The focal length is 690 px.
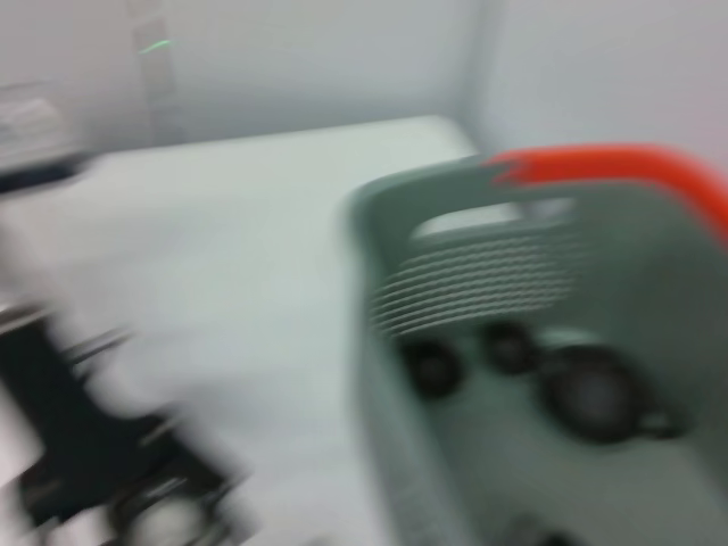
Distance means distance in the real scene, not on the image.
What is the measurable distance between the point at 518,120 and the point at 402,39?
158mm

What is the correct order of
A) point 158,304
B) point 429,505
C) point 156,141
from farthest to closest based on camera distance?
1. point 156,141
2. point 158,304
3. point 429,505

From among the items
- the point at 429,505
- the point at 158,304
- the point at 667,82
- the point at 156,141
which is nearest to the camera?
the point at 429,505

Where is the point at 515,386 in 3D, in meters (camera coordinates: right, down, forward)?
(0.118, 0.090, 0.559)

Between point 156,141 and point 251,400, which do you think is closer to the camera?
point 251,400

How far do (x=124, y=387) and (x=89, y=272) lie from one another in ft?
0.405

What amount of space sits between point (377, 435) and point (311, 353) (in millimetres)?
168

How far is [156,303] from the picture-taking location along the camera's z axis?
1.913 feet

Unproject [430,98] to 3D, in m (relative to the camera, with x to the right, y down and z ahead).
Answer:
(0.071, -0.210, 0.820)

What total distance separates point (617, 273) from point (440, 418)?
0.174 meters

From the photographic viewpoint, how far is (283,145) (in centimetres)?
74.1

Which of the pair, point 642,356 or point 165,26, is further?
point 165,26

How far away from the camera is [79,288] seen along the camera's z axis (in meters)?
0.585

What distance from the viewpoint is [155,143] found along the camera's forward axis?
77.8cm

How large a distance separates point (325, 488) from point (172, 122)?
46.1 cm

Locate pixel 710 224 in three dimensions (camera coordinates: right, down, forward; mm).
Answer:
(221, -33, 454)

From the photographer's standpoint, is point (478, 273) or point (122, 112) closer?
point (478, 273)

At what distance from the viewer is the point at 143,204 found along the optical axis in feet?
2.153

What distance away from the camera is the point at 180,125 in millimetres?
771

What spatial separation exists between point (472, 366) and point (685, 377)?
0.157 m

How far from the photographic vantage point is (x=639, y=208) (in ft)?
1.597

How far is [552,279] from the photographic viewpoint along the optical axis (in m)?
0.545

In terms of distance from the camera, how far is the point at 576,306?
57.0 cm
